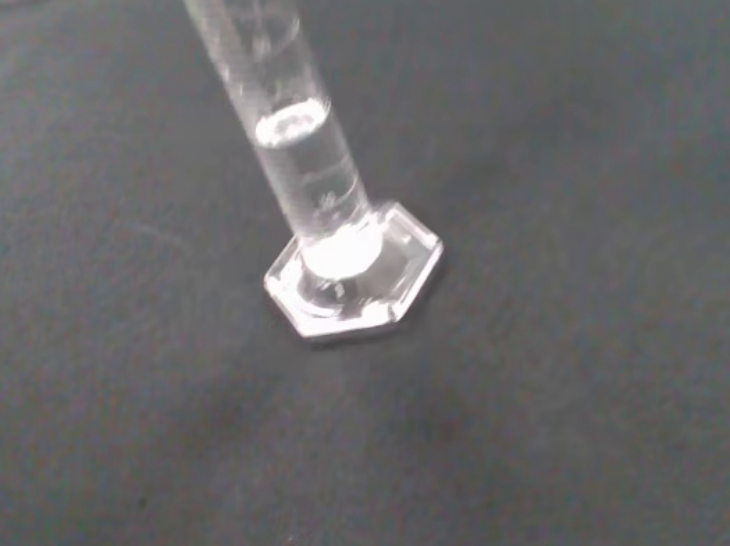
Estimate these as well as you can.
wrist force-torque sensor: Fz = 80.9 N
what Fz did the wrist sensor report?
80.9 N
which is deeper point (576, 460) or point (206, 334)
point (206, 334)
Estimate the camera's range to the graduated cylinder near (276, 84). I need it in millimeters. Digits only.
233
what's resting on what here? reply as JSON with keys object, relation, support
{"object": "clear cylinder", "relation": "on", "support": "dark grey surface"}
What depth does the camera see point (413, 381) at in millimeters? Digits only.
260
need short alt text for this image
Clear cylinder with a six-sided base on dark grey
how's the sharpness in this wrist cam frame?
It's somewhat soft and grainy, so fine detail is hard to make out.
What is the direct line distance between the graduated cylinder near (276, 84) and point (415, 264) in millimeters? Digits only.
85
